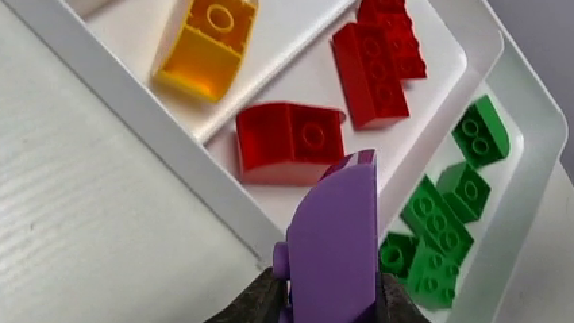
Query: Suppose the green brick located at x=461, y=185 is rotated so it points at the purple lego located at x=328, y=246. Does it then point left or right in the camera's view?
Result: left
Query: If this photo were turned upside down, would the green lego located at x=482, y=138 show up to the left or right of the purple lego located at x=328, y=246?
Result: left
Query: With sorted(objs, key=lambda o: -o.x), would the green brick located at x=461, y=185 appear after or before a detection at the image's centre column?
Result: before
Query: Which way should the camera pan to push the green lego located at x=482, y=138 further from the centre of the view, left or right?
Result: left
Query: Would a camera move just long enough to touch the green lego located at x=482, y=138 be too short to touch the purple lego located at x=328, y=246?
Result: no
